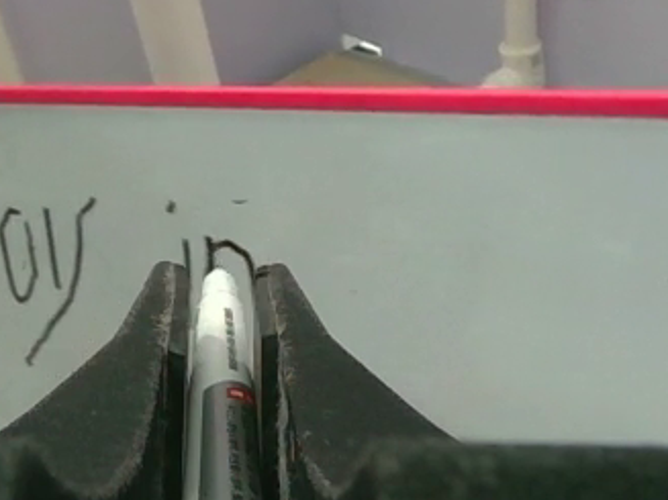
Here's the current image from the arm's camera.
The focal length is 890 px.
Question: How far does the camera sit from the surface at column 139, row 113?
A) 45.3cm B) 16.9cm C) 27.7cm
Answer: C

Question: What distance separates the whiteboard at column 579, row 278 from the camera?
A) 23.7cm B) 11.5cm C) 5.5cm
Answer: A

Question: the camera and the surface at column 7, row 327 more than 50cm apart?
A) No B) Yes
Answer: A

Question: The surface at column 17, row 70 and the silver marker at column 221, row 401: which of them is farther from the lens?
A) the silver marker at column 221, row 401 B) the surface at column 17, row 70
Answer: B

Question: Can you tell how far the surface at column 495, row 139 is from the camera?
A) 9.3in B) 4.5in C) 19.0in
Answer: A

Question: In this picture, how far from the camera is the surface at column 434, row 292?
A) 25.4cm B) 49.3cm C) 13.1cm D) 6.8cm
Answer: A

